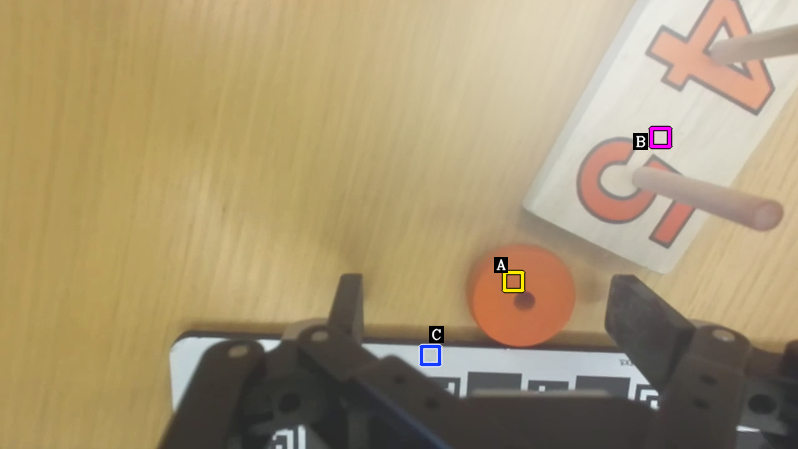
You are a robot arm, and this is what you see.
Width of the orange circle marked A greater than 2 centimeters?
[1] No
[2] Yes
[2] Yes
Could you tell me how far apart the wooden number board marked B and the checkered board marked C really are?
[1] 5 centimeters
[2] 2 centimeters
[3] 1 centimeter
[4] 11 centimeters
[4] 11 centimeters
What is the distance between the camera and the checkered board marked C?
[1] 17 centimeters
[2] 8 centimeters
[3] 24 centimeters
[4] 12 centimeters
[1] 17 centimeters
